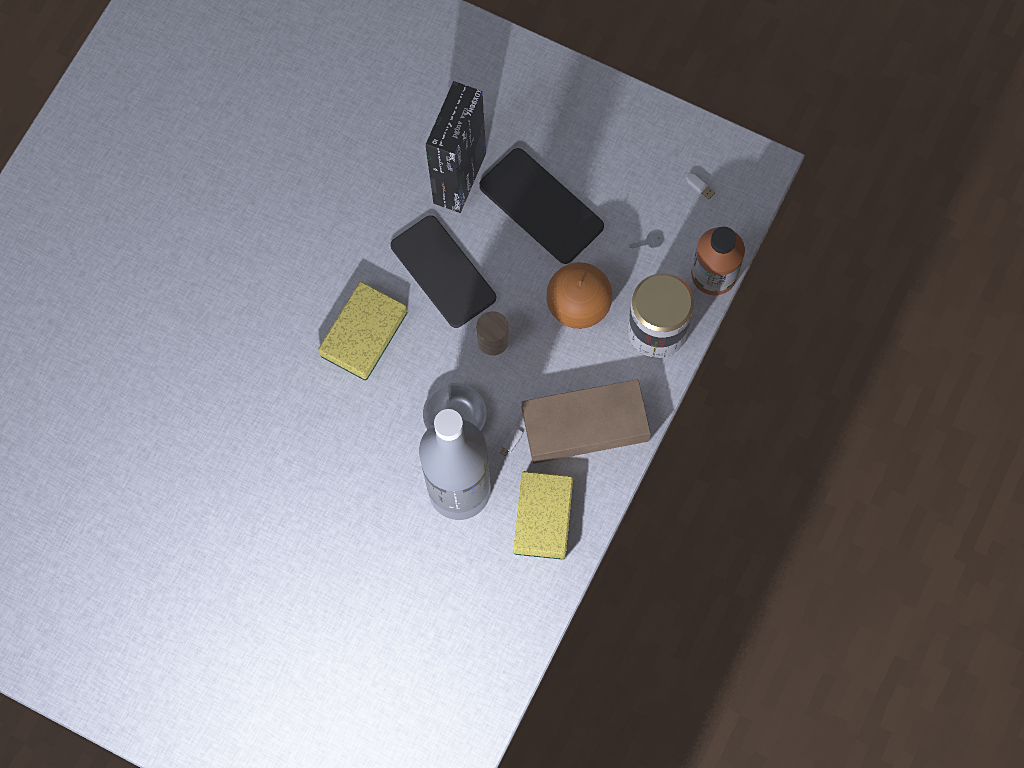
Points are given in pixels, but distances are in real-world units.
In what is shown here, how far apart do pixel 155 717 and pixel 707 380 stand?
129.5 centimetres

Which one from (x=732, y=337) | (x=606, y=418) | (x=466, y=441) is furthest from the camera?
(x=732, y=337)

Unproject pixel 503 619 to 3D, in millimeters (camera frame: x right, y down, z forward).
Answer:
(-10, 280, 2131)

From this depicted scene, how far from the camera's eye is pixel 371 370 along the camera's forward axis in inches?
87.20

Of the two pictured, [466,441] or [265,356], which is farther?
[265,356]

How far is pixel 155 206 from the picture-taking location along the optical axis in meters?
2.290

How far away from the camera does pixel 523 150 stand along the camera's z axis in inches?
90.54

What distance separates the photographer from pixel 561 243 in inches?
89.00

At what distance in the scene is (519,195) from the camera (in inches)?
89.78

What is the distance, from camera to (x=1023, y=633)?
9.662 feet

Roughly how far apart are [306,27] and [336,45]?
48mm

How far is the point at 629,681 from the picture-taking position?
2929 millimetres

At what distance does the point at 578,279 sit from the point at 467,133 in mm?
221

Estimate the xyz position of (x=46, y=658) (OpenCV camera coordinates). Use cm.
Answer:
(-55.2, 32.6, 212.4)

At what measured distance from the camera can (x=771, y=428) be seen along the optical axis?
10.010 ft

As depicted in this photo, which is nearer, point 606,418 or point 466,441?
point 466,441

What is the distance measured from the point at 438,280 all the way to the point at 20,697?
27.99 inches
